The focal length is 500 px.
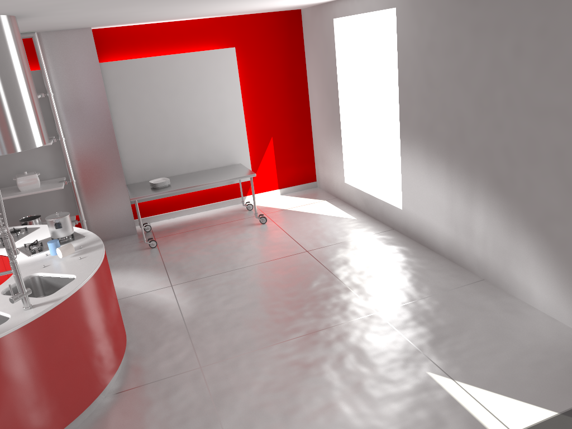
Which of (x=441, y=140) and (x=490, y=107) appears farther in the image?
(x=441, y=140)

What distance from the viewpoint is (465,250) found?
463 cm

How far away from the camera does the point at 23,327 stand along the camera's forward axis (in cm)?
281

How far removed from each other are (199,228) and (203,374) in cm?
315

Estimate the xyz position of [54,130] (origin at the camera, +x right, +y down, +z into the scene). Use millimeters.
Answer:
(-2798, -1009, 5986)

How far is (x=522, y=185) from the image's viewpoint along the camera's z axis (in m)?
3.81

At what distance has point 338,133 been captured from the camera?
666 centimetres

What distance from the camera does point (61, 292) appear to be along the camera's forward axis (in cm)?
311

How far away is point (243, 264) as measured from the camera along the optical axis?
17.5 feet

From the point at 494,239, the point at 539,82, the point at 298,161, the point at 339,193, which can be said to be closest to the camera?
the point at 539,82

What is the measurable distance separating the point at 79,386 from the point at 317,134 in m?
5.07

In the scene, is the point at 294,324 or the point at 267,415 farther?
the point at 294,324

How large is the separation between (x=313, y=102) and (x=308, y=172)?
1086 mm

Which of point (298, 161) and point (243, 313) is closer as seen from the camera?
point (243, 313)

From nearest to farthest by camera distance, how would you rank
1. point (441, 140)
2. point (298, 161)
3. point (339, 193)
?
point (441, 140) < point (339, 193) < point (298, 161)

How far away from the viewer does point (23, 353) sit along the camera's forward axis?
282cm

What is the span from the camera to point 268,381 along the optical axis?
136 inches

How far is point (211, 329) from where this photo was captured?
4176mm

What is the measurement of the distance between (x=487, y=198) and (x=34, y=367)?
359 cm

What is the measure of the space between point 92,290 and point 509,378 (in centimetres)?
282

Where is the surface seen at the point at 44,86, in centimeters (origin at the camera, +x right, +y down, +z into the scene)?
(-284, -150, 582)

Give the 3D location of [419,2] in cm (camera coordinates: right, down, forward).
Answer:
(121, -192, 449)

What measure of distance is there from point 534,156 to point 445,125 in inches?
40.4
